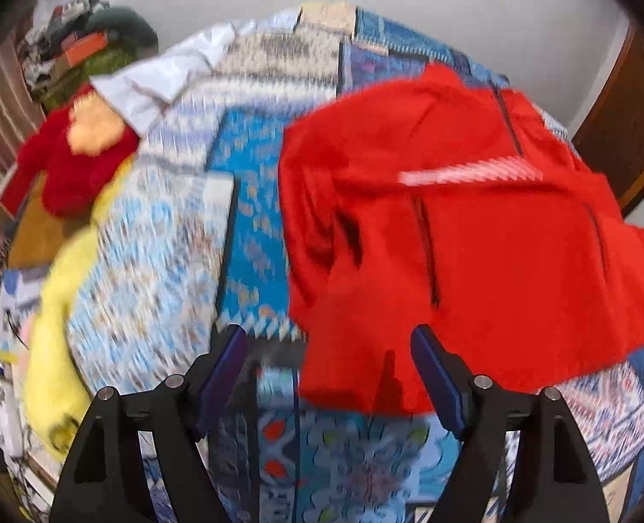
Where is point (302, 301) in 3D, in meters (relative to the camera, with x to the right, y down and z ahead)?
(-0.016, 0.032, 0.208)

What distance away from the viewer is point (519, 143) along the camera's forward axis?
246 millimetres

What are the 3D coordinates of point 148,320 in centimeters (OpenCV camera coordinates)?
(-11.3, 3.8, 14.1)

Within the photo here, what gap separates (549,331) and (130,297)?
315 millimetres

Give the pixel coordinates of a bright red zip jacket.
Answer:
(478, 250)

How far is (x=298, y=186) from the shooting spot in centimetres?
24.3

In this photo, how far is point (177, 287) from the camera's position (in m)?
0.16

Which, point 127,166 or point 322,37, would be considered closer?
point 127,166

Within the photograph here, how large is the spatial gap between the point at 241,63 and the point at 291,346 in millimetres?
454

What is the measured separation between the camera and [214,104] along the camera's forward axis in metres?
0.28

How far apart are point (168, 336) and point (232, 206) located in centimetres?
12.1

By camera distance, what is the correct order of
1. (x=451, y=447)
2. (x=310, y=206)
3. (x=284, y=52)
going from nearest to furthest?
(x=451, y=447) → (x=310, y=206) → (x=284, y=52)

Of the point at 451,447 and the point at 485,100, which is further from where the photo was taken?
the point at 485,100

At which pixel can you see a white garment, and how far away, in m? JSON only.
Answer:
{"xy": [156, 87], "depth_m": 0.306}

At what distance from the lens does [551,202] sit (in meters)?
0.21

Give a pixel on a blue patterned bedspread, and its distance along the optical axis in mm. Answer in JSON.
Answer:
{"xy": [250, 190], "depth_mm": 234}

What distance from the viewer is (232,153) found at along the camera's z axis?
249 millimetres

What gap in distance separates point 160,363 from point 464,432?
0.16m

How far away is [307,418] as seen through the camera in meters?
0.17

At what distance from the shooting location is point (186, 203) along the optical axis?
190mm

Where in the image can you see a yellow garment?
(58, 327)
